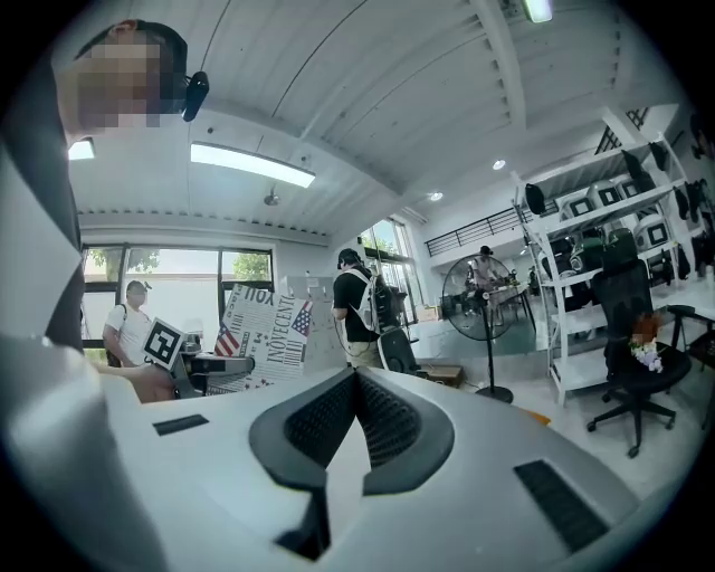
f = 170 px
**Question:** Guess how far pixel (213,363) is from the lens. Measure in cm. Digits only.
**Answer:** 21.6

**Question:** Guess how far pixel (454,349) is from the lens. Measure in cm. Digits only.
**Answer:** 231.2

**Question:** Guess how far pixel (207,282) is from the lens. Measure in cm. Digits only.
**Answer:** 235.2

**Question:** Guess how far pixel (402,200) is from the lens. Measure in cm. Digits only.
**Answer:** 243.8

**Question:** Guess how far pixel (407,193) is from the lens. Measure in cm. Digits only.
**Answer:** 230.6

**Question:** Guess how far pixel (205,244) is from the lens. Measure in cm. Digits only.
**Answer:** 232.8

